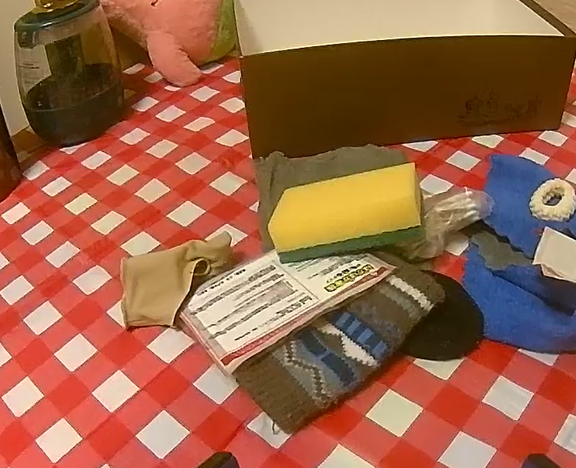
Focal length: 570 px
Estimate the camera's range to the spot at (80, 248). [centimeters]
50.8 cm.
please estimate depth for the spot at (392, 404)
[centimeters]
35.6 cm.
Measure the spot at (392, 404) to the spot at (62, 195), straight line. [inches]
16.2 in.
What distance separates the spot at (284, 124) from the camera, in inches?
21.7 in.
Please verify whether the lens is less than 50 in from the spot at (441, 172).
Yep.
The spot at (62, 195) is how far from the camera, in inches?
22.8 in.
